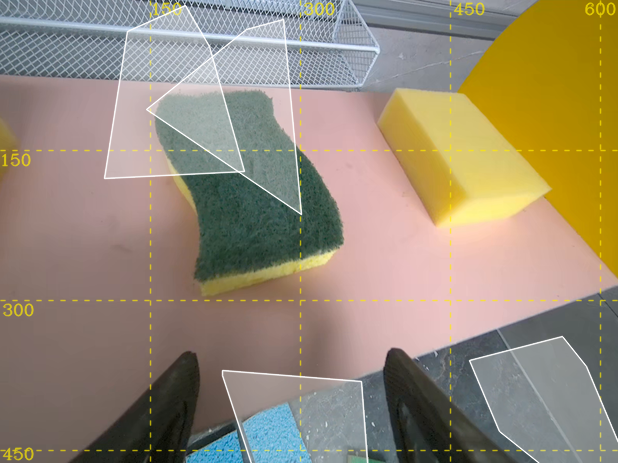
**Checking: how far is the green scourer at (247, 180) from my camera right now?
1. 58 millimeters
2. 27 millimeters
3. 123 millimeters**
3

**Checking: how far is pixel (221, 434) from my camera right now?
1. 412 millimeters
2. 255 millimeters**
1

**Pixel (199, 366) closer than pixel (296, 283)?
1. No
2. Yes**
2

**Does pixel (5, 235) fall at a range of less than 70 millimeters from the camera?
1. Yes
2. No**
2

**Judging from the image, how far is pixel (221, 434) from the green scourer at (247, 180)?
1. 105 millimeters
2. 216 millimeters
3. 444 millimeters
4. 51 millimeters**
3

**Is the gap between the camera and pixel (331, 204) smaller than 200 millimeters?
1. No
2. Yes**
2

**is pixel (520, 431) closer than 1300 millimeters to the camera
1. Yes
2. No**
1

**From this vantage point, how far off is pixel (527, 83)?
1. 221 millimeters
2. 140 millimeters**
1

